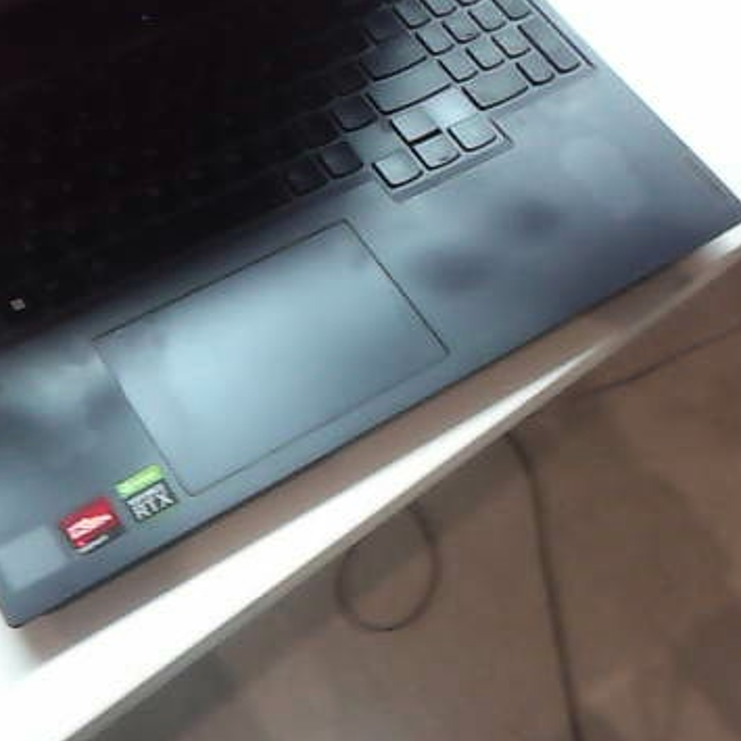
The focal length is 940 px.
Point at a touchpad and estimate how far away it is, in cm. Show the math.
Location: (270, 353)
Edge pixels: (142, 420), (392, 282)
Span in the image = √((392 − 142)² + (420 − 282)²) = 286 px
Physical span ≈ 11.9 cm
Distance from the camera = focal length × physical span / span in the image = 940 × 11.9 / 286 = 39.1 cm
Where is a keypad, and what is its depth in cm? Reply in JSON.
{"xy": [458, 51], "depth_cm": 44.8}
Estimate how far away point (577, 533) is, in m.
1.20
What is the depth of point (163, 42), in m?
0.43
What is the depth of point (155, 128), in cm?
41.2
